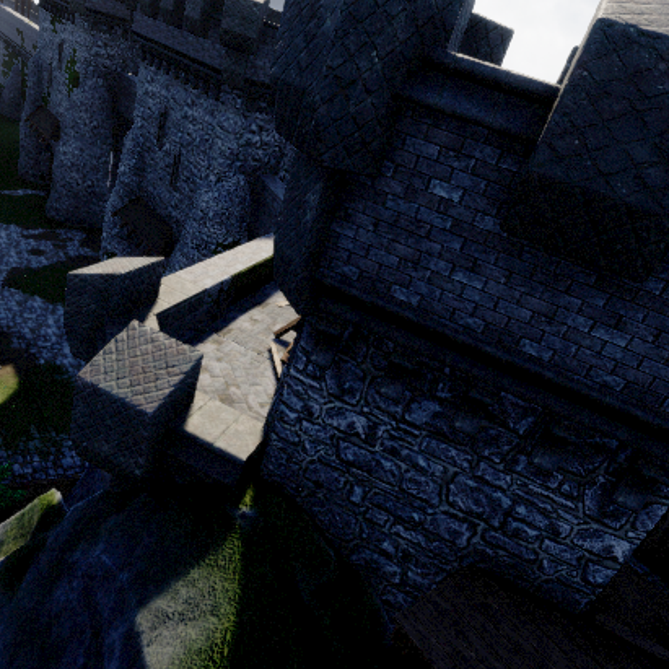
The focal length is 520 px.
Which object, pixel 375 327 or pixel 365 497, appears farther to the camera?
pixel 365 497

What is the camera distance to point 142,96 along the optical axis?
89.9 ft

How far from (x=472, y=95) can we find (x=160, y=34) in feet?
80.8

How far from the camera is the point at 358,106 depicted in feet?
16.1

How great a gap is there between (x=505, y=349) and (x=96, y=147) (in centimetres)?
3885

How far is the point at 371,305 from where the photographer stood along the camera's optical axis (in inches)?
233

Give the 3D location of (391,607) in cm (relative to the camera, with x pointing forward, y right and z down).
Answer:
(820, 88, 425)

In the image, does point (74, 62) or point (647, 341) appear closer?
point (647, 341)

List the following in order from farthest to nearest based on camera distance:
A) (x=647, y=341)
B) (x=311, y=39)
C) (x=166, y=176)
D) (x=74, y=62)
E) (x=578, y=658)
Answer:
1. (x=74, y=62)
2. (x=166, y=176)
3. (x=578, y=658)
4. (x=647, y=341)
5. (x=311, y=39)

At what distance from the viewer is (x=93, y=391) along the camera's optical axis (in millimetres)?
7601

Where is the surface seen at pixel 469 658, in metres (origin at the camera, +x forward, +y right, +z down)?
(6.10, 1.56, 3.74)

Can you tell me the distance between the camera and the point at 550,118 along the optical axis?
429cm

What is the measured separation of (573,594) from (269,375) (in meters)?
7.22

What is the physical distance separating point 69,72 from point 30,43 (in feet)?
71.9

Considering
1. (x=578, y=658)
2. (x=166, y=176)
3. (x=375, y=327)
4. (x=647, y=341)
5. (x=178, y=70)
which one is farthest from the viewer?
(x=166, y=176)

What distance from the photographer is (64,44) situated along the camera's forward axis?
35.6 meters

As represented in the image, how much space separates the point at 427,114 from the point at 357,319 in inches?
92.5

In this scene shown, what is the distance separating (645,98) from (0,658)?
11.1m

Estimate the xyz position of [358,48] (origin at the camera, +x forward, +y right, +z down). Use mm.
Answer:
(4626, 217, -2570)

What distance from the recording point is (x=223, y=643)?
642cm

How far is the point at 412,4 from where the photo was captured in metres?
4.61

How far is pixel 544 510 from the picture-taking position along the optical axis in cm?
671

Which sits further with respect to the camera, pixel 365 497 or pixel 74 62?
pixel 74 62
